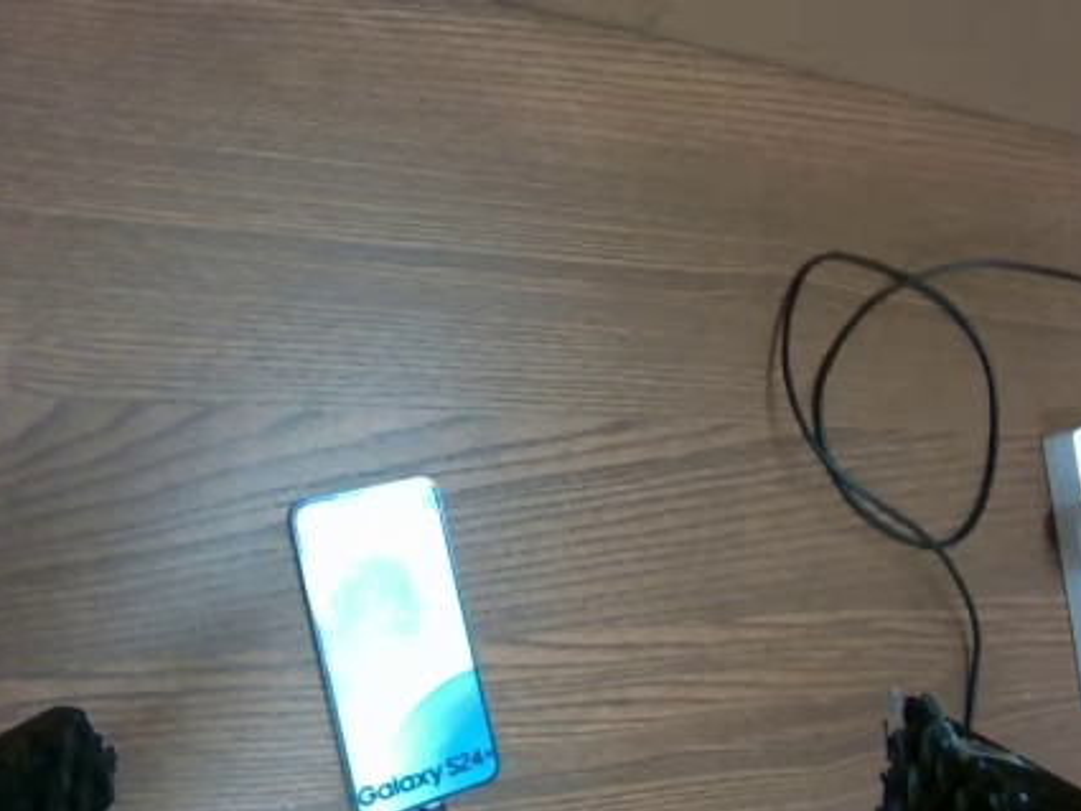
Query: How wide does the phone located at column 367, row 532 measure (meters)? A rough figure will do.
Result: 0.08 meters
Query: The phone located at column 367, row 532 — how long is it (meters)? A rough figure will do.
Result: 0.16 meters
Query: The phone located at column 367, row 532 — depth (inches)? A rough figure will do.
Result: 16 inches
